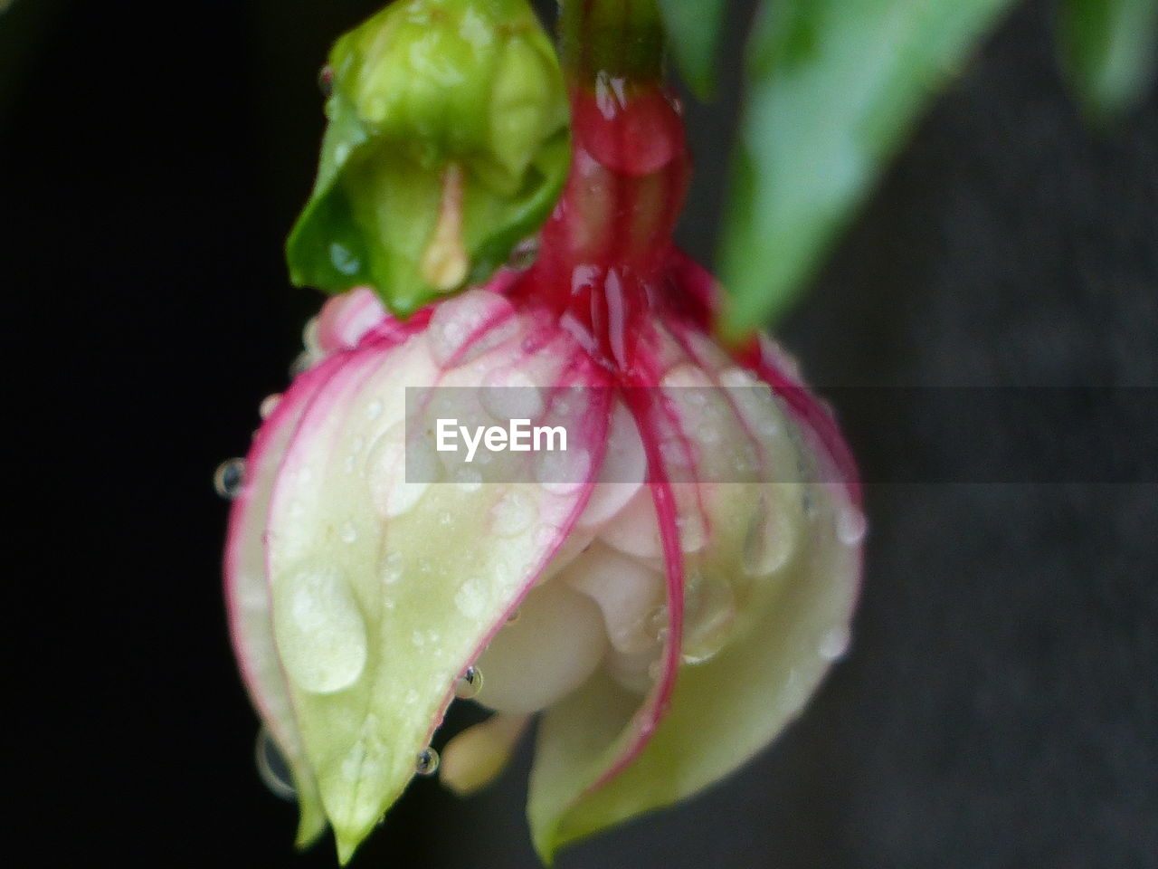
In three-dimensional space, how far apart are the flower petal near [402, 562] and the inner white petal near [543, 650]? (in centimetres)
The estimated distance from the inner white petal near [543, 650] to the flower petal near [402, 562] is 0.9 centimetres.
